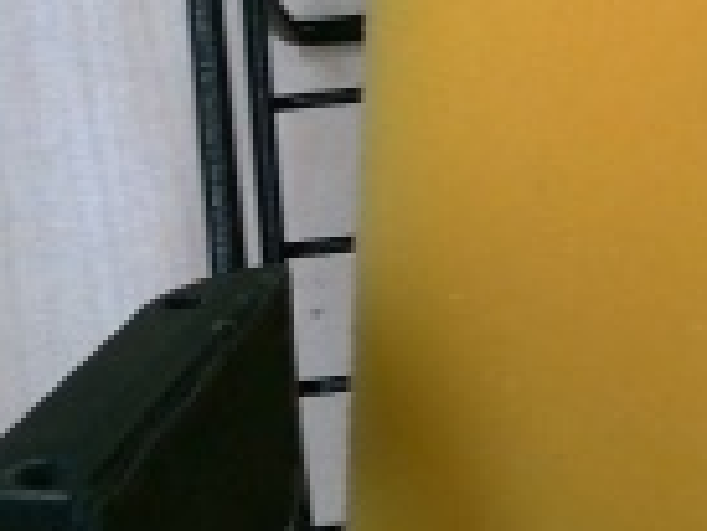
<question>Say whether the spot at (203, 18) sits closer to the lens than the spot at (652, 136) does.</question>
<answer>No</answer>
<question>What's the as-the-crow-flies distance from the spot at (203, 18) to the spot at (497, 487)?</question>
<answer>0.066 m</answer>
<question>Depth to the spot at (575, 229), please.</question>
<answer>0.103 m</answer>
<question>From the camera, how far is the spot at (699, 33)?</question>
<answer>0.102 m</answer>
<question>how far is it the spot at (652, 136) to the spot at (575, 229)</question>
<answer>0.011 m</answer>
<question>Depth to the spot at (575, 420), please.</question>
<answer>0.102 m</answer>
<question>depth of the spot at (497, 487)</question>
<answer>0.104 m</answer>
